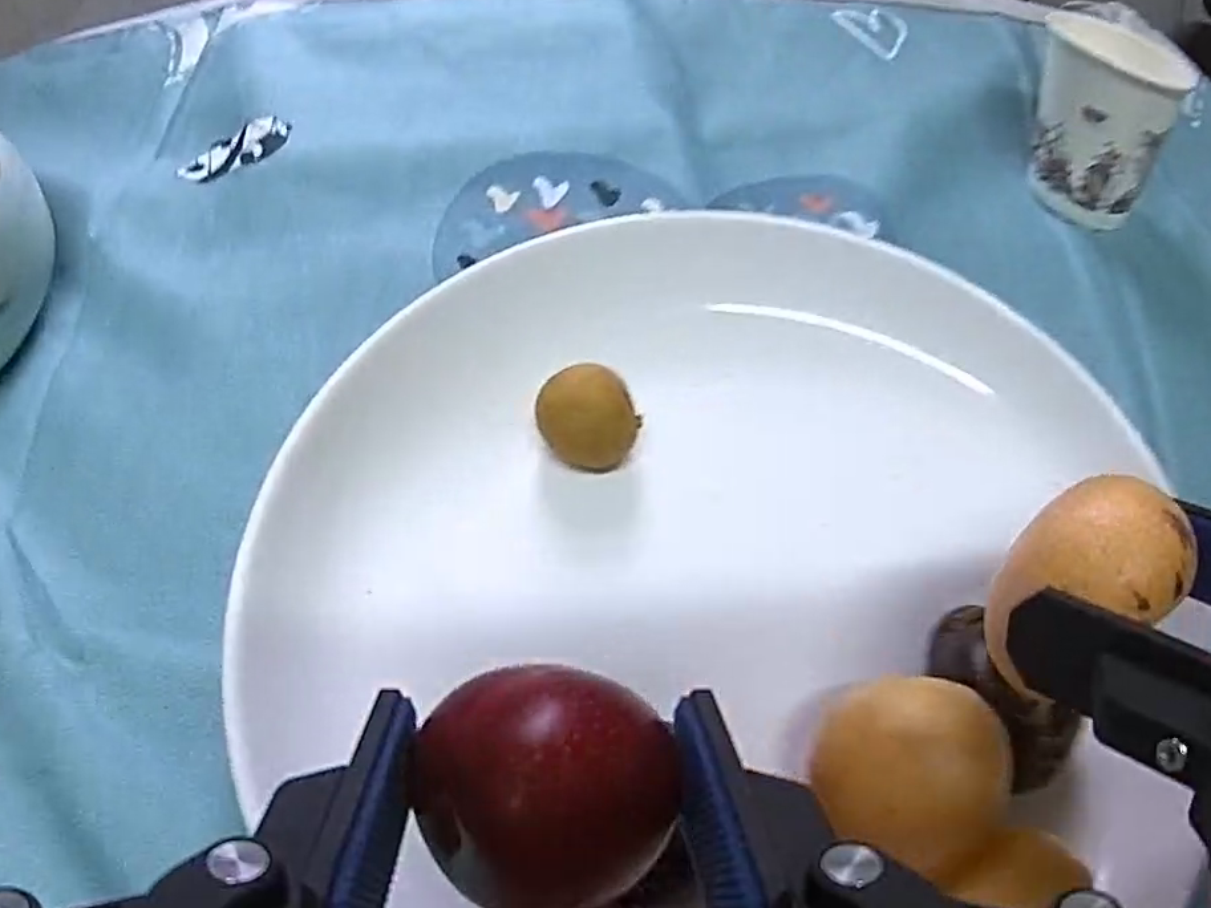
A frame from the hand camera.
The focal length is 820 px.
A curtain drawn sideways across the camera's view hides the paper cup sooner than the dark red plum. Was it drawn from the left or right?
Right.
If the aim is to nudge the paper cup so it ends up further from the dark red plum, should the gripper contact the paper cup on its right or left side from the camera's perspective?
Left.
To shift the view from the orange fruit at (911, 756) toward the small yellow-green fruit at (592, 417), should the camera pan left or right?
Left.
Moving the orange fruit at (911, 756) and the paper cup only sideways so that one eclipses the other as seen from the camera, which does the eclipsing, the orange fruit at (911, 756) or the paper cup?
The orange fruit.
